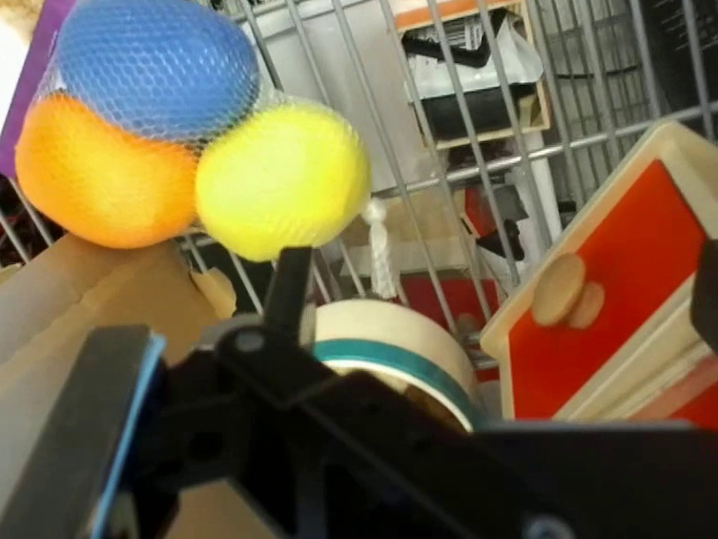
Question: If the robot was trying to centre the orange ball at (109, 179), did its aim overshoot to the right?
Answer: Yes.

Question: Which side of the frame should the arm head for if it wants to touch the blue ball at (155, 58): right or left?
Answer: Left.

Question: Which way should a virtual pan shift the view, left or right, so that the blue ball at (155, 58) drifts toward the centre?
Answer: Left.

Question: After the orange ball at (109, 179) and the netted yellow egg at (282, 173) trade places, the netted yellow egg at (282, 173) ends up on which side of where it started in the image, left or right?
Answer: Left.

